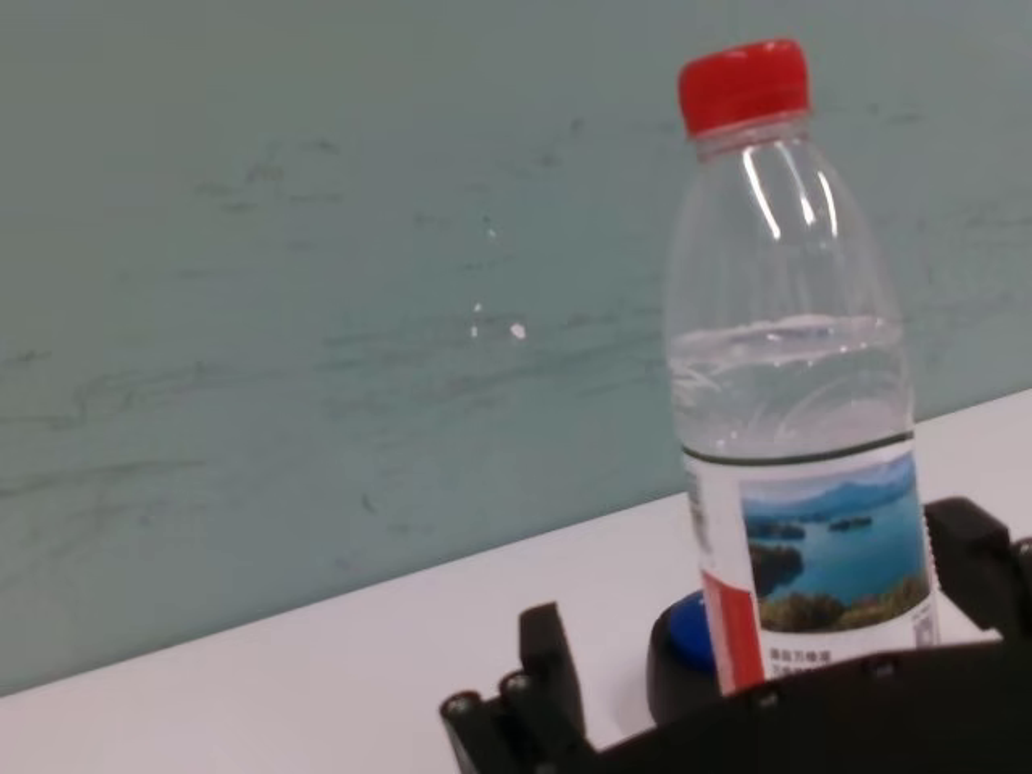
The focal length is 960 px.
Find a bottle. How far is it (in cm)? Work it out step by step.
Pixel: (790, 371)
Opposite edges: (672, 379), (903, 344)
Size in the image = √((903 - 672)² + (379 - 344)²) = 234 px
Real size ≈ 5.9 cm
Distance = focal length × real size / size in the image = 960 × 5.9 / 234 = 24.2 cm
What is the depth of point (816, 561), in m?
0.245
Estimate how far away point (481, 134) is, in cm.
53.3
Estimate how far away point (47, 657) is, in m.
0.495
